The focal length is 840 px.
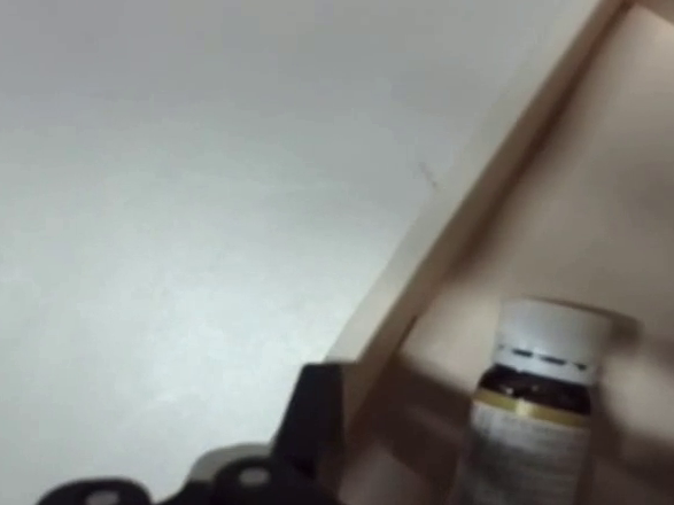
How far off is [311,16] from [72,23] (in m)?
0.058

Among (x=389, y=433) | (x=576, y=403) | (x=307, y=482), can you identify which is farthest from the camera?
(x=389, y=433)

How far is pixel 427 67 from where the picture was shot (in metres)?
0.190

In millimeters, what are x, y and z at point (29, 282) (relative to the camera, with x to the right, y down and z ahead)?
(-73, 8, 208)

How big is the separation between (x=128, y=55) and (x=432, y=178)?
7.9cm

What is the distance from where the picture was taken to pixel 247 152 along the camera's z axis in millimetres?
198

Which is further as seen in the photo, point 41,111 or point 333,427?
point 41,111

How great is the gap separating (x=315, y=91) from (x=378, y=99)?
0.049 ft

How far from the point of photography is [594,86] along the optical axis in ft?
0.586

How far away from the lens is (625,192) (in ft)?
0.574

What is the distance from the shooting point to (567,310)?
168mm

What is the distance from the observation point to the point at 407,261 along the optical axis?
0.587ft

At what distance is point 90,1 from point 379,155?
0.262 ft

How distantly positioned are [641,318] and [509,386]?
0.033 meters

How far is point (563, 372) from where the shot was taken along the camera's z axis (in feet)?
0.538

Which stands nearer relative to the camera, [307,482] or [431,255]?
[307,482]

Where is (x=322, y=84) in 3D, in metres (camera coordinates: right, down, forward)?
(-0.003, -0.038, 0.196)

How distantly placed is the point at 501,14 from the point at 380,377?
0.276ft

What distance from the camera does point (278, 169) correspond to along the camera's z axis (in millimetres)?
196

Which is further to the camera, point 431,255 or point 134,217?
point 134,217

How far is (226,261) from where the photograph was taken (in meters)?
0.198

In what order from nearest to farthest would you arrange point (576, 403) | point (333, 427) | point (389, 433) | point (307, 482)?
point (307, 482) → point (333, 427) → point (576, 403) → point (389, 433)

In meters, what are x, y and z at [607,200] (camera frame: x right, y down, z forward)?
(0.058, -0.011, 0.176)
